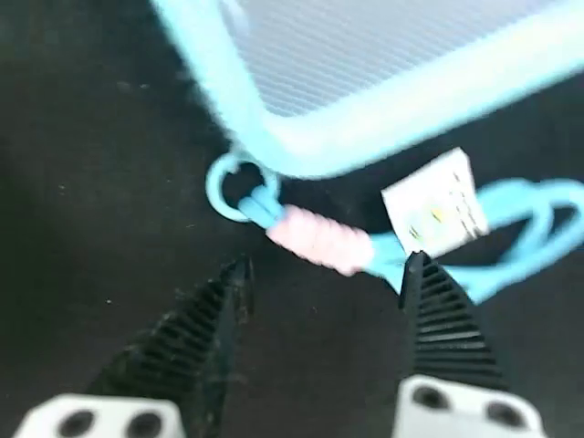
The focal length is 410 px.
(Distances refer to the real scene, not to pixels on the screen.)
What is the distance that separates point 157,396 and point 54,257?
80 mm

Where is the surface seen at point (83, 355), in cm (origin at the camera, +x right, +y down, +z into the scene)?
(-8.0, 5.5, 16.3)

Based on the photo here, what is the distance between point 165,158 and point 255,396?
0.402 ft

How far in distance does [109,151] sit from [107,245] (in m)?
0.034

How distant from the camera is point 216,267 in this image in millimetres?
153

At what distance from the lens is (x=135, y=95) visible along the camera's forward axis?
4.71 inches

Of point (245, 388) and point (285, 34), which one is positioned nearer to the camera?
point (285, 34)

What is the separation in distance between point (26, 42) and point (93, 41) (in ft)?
0.054

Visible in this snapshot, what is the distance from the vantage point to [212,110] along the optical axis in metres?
0.125

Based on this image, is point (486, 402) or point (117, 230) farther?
point (117, 230)

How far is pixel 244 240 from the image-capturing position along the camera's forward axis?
0.489 feet

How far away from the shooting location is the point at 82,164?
0.125 meters

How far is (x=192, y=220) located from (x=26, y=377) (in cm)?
9.7

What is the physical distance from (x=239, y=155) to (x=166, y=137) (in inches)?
0.89

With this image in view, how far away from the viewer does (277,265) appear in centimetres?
15.8

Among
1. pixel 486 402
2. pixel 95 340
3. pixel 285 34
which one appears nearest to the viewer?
pixel 486 402

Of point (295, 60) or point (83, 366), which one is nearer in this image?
point (295, 60)

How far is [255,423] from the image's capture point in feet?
0.668

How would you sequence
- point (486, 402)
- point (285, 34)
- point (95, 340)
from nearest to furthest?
point (486, 402)
point (285, 34)
point (95, 340)

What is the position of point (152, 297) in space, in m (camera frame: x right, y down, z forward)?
(-0.050, 0.031, 0.154)

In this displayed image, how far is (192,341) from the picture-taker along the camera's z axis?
9.8 centimetres

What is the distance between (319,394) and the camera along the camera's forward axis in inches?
7.94

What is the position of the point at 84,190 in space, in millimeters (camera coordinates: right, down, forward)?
(-63, -7, 129)
